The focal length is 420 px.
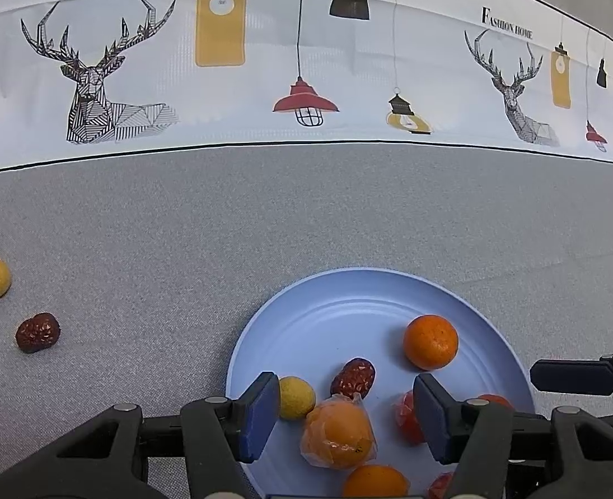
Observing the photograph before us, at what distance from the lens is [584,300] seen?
0.35 m

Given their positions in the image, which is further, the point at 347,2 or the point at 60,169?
the point at 347,2

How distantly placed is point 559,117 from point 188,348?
74.4cm

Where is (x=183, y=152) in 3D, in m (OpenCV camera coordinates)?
(-0.123, -0.097, 0.397)

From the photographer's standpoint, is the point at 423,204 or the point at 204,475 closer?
the point at 204,475

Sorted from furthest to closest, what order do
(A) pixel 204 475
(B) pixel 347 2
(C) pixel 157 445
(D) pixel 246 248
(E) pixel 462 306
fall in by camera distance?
(B) pixel 347 2 → (D) pixel 246 248 → (E) pixel 462 306 → (C) pixel 157 445 → (A) pixel 204 475

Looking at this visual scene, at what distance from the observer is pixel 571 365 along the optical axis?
0.618ft

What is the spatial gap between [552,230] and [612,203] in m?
0.21

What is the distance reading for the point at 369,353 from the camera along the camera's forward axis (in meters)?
0.27

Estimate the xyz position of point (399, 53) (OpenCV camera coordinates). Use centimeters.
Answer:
(12.4, -27.7, 52.9)

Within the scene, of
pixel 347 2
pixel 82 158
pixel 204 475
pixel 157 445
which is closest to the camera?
pixel 204 475

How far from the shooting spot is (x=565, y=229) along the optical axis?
17.22 inches

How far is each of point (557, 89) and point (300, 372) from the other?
727 millimetres

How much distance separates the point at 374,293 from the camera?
0.968 feet

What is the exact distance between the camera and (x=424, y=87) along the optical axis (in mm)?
550

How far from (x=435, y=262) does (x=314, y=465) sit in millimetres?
215

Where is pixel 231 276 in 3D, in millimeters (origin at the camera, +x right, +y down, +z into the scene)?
(-56, 19, 305)

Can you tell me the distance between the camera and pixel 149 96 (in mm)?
431

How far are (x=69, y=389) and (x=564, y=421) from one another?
254 mm

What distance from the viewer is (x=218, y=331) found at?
0.880ft

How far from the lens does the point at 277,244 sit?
33.6 cm

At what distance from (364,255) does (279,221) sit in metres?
0.08

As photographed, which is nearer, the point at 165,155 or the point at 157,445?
the point at 157,445
